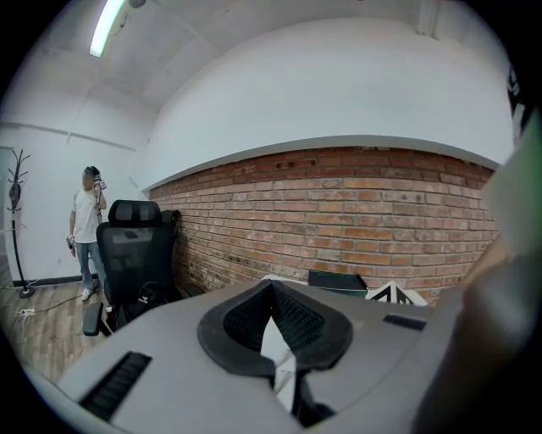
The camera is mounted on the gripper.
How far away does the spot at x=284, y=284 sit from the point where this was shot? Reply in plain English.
Looks like 10.0 centimetres.
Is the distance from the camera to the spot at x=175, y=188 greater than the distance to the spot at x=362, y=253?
Yes.
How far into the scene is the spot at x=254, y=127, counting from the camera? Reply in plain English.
Around 60.4 centimetres.
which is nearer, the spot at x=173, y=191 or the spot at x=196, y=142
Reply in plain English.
It looks like the spot at x=196, y=142 is nearer.
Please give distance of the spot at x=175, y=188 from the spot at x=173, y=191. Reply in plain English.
Around 7.0 centimetres, point to point.
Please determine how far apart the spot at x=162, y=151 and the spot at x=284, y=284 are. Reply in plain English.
192.6 centimetres
